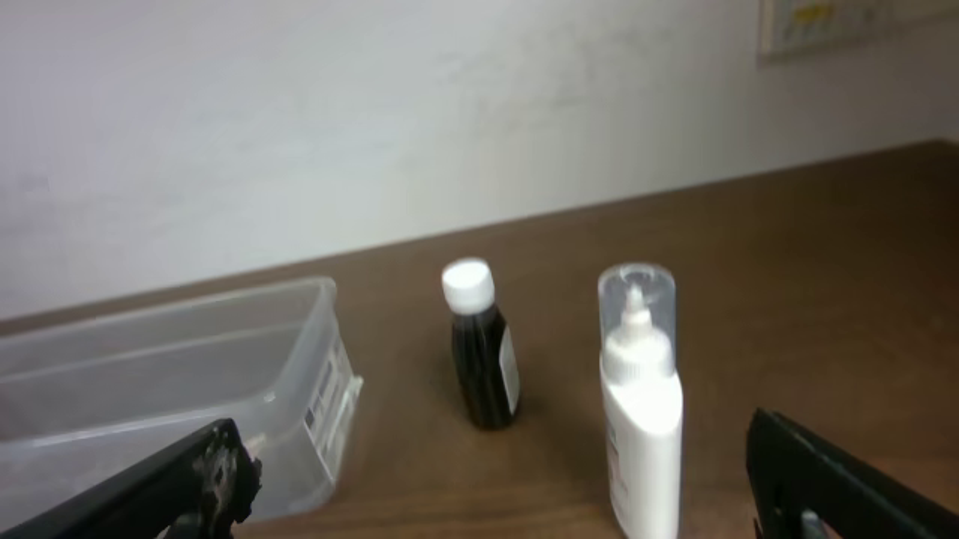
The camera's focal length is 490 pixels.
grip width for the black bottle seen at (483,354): 3.7 cm.
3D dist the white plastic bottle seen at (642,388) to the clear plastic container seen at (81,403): 45.5 cm.
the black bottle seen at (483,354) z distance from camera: 29.9 cm.
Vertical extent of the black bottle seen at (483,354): 11.3 cm.
